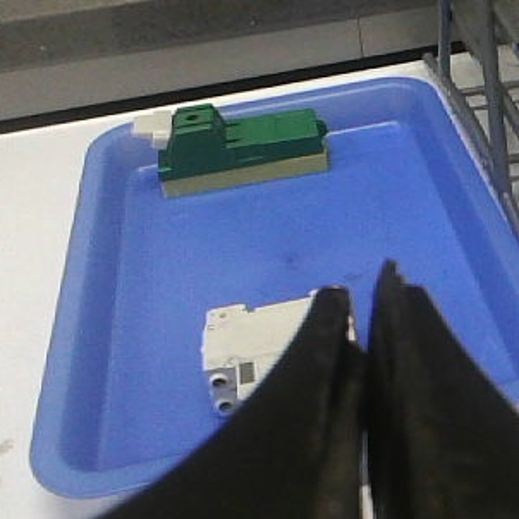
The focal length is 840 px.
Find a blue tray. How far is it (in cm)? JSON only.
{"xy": [404, 196], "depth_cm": 56.4}
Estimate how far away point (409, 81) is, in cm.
64.1
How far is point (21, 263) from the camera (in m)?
0.55
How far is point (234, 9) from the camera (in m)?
0.68
